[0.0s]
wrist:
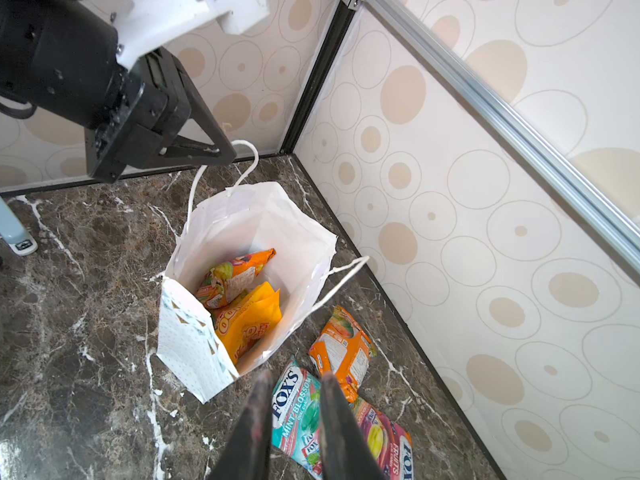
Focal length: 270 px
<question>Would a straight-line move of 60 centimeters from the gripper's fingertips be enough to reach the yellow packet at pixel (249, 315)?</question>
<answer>yes</answer>
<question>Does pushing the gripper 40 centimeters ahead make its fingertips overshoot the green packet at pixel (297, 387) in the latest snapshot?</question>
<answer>yes</answer>
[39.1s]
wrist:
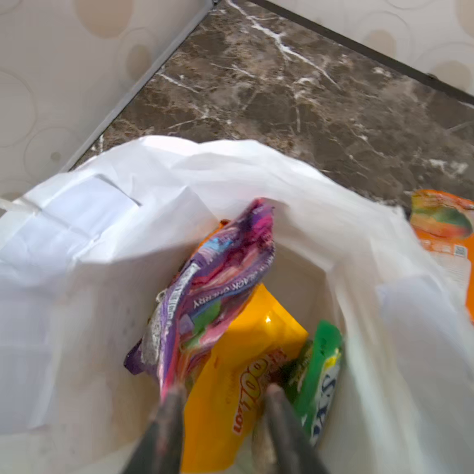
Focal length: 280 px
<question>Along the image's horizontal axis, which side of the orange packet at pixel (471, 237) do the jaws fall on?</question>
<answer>left</answer>
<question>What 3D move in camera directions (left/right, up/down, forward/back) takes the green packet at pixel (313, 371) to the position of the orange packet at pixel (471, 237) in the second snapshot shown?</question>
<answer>20.3 centimeters right, 9.4 centimeters up, 9.9 centimeters forward</answer>
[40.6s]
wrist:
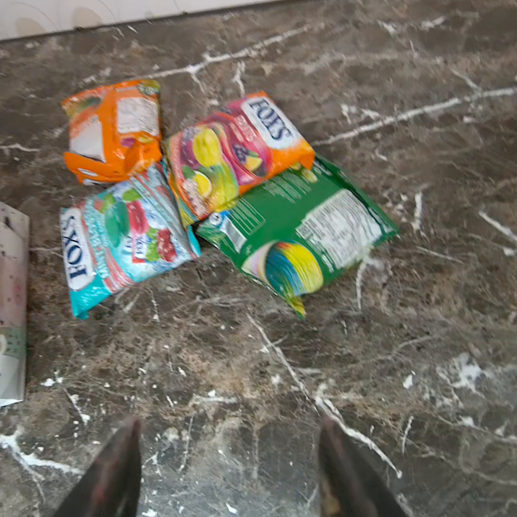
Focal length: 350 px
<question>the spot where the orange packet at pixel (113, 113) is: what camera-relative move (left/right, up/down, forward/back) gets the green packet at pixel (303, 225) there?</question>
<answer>21.0 centimeters left, 13.2 centimeters up, 9.5 centimeters forward</answer>
